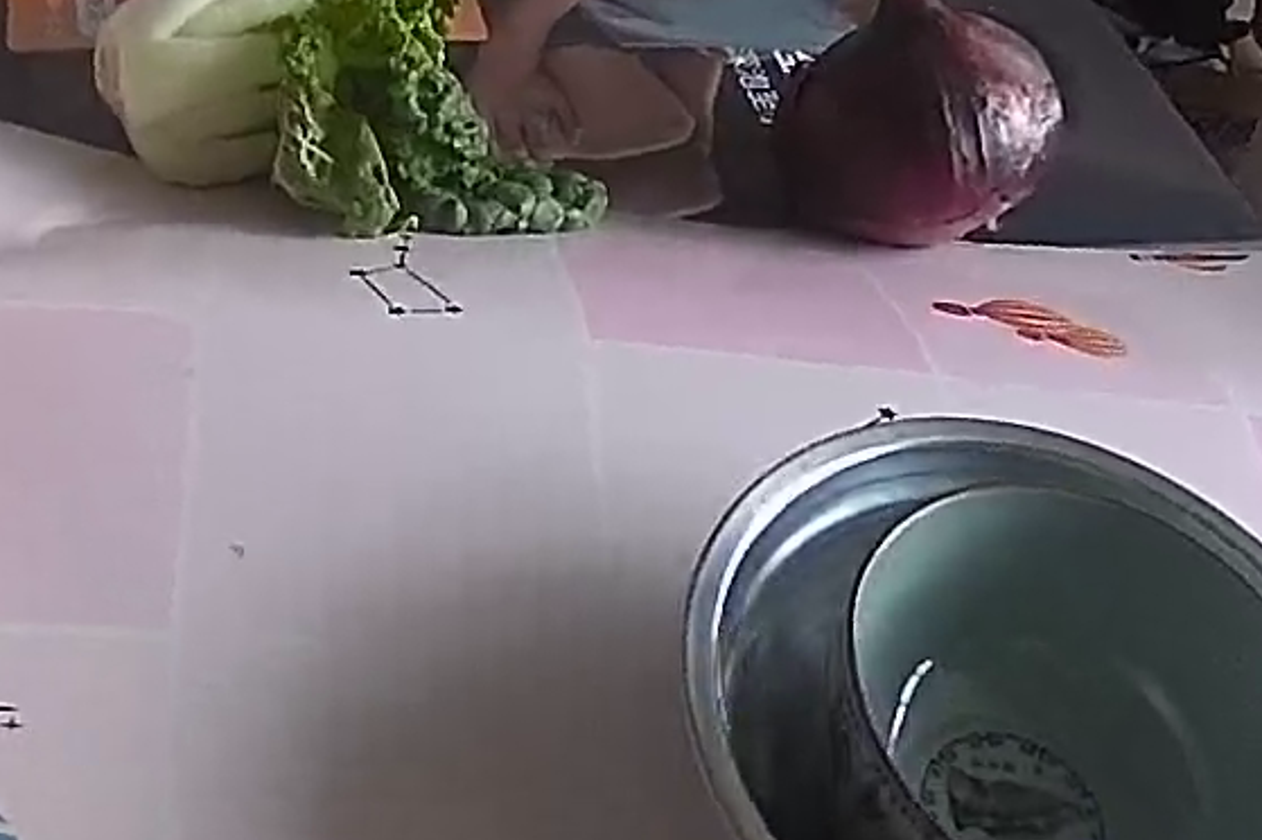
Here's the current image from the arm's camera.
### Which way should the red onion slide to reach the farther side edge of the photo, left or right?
Left.

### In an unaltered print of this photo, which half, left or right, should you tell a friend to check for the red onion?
Right.

